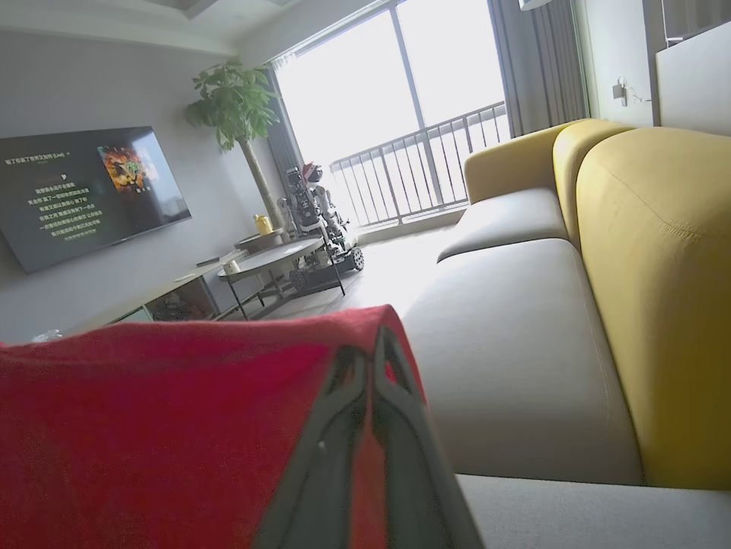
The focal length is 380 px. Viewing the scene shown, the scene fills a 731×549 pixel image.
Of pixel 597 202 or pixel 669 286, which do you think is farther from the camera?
pixel 597 202

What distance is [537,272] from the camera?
1.210 meters

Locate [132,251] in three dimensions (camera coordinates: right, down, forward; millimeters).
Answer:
(-1610, -159, 2621)

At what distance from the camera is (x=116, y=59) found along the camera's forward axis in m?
2.711

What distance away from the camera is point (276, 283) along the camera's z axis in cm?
336.6

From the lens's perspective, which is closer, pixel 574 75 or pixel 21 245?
pixel 21 245

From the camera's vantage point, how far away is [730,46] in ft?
2.589

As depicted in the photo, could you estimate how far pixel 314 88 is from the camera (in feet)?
12.650

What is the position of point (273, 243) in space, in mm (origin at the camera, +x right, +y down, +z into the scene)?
(-764, -254, 3203)

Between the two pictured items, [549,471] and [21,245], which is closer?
[549,471]

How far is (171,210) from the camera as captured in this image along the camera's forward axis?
2870 millimetres

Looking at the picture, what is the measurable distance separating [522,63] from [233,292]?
114.58 inches

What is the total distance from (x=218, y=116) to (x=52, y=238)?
1.672 meters

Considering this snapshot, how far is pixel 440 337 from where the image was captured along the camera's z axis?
3.326ft

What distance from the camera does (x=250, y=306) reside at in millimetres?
3229

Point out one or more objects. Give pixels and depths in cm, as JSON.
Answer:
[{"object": "round coffee table", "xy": [273, 262], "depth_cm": 245.1}, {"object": "wall television", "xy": [76, 191], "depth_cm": 230.2}]

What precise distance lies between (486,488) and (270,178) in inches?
146.20

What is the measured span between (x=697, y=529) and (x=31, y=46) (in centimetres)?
347.8
